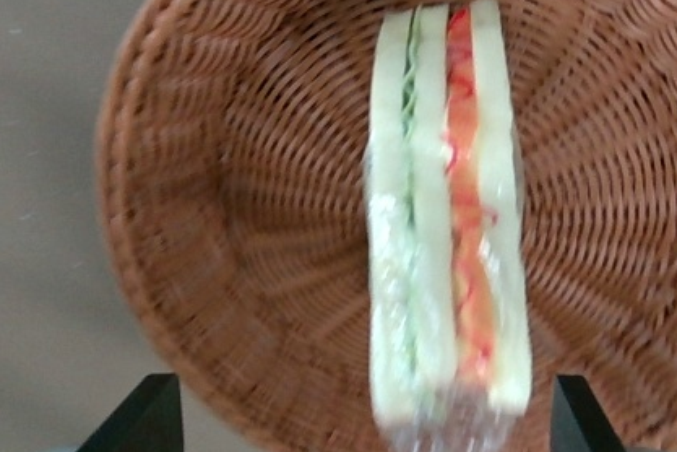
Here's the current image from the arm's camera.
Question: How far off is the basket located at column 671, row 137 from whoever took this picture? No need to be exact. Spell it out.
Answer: twenty-seven centimetres

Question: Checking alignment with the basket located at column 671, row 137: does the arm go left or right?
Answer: right

